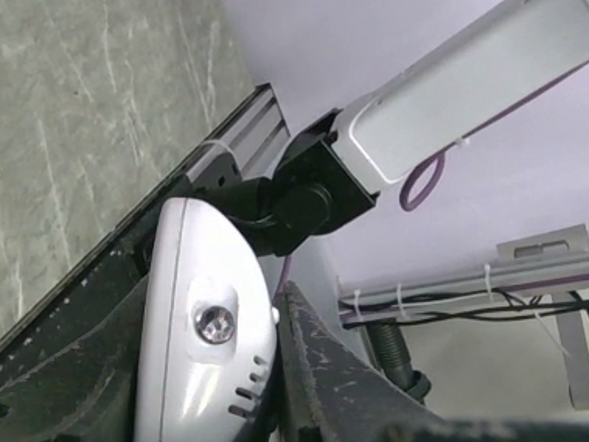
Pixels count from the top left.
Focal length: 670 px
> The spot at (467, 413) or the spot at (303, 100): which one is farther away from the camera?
The spot at (467, 413)
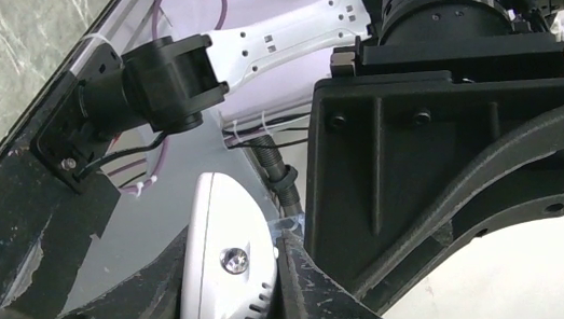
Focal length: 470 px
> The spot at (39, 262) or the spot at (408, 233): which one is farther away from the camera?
The spot at (39, 262)
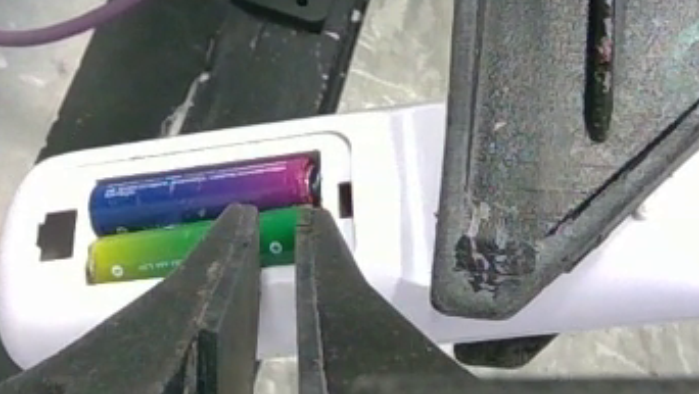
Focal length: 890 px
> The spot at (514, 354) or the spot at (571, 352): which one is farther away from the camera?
The spot at (571, 352)
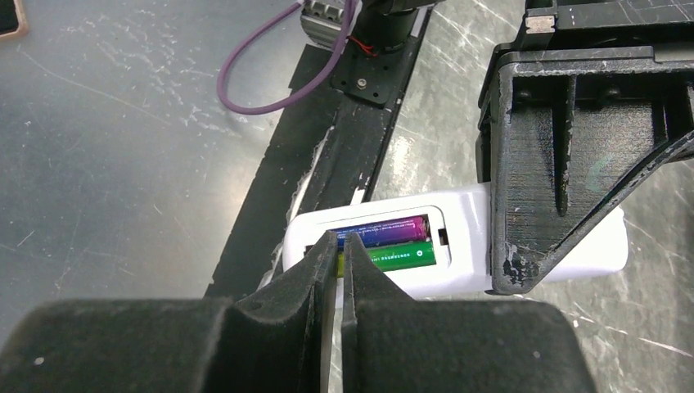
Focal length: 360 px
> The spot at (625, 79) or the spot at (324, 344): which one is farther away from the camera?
The spot at (625, 79)
